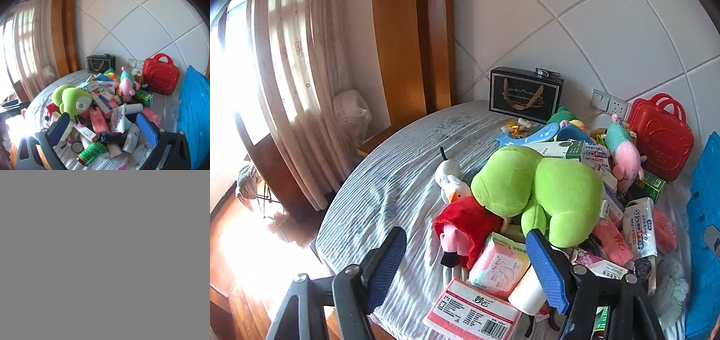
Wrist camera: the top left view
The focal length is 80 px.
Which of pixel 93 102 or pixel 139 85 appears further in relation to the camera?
pixel 139 85

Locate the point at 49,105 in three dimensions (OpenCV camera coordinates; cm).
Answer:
(-27.9, 8.4, 34.2)

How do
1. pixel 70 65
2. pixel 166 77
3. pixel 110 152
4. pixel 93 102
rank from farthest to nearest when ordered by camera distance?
pixel 70 65
pixel 166 77
pixel 93 102
pixel 110 152

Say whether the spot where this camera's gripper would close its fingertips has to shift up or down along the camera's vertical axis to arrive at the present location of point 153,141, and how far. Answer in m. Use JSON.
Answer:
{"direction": "down", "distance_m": 0.018}

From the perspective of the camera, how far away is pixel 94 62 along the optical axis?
2.478 ft

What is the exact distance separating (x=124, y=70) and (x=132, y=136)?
0.353 metres

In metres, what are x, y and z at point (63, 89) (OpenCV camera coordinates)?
(-0.176, 0.001, 0.330)

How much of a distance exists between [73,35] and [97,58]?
43.7 centimetres

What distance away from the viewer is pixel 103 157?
216mm

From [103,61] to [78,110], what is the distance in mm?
552

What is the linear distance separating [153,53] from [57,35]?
1.092m

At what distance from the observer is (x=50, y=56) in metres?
1.293

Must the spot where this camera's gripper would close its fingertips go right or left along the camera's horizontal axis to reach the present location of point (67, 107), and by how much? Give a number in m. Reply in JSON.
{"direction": "left", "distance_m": 0.129}

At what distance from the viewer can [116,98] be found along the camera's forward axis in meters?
0.399

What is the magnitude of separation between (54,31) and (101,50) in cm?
72.0

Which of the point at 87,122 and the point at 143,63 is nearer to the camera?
the point at 87,122

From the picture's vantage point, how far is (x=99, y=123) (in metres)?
0.278

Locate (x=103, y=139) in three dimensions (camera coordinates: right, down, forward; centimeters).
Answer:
(0.0, 14.8, 20.6)

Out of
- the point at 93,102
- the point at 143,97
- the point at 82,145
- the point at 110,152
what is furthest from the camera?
the point at 143,97

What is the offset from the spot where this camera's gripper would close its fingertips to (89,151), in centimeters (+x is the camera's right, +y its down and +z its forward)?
(-4.3, 15.6, 6.2)

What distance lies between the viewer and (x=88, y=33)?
2.405 ft

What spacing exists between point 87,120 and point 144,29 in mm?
765

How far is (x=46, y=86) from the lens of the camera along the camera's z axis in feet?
4.539

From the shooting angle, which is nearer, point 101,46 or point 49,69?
point 101,46

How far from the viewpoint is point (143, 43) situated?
54.6 cm

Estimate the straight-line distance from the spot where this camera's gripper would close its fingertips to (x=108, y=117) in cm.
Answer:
21.3

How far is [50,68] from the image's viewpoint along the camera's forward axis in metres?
1.284
